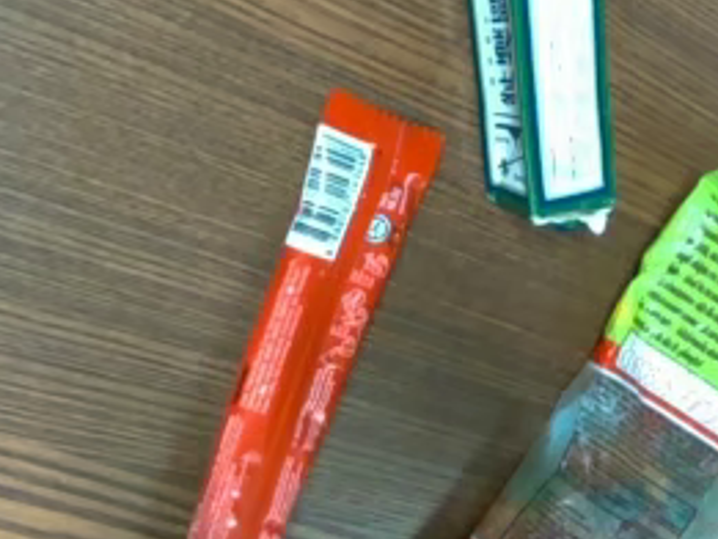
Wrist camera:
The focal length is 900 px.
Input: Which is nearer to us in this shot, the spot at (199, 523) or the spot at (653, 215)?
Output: I'd say the spot at (199, 523).
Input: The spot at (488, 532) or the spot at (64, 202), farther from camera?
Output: The spot at (488, 532) is deeper.
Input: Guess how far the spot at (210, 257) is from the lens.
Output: I'd say 233 millimetres.
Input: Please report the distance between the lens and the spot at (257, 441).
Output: Depth: 238 millimetres.
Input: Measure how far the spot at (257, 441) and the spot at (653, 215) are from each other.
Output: Approximately 139 millimetres.
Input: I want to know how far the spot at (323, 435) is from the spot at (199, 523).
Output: Estimated: 39 millimetres.
